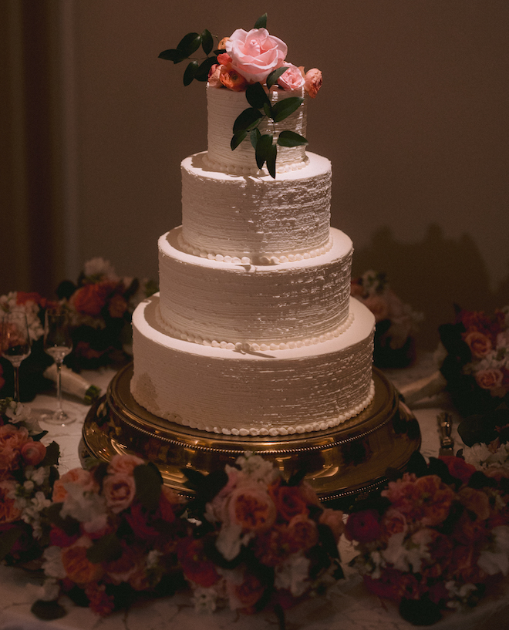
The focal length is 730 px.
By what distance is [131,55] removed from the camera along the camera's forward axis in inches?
183

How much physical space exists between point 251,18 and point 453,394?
8.08 ft

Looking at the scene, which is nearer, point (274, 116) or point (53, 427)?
point (274, 116)

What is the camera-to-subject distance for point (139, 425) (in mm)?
2762

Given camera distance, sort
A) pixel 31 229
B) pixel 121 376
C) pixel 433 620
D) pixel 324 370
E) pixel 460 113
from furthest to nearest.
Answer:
pixel 31 229 > pixel 460 113 > pixel 121 376 > pixel 324 370 > pixel 433 620

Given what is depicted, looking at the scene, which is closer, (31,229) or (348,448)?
(348,448)

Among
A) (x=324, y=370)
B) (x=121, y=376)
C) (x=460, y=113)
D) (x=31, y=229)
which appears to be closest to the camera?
(x=324, y=370)

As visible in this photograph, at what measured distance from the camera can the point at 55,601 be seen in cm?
224

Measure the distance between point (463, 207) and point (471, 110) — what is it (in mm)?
551

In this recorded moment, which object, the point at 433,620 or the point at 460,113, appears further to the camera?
the point at 460,113

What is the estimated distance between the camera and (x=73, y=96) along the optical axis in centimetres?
489

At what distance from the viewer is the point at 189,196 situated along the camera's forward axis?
2701 mm

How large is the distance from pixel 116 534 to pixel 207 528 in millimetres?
274

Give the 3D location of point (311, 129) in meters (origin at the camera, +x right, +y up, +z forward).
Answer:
(0.35, 1.12, 4.41)

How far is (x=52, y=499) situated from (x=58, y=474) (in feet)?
0.48

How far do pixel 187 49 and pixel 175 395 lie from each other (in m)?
1.28

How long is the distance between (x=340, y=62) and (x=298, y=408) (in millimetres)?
2423

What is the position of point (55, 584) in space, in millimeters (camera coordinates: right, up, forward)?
(-609, -823, 2230)

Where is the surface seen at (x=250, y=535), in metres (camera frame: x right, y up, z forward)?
(-0.01, -0.63, 2.09)

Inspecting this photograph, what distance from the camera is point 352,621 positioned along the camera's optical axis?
2.21 m

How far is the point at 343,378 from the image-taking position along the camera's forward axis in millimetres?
2740

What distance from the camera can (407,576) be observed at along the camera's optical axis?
2.20 m

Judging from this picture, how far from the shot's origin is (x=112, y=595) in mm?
2207
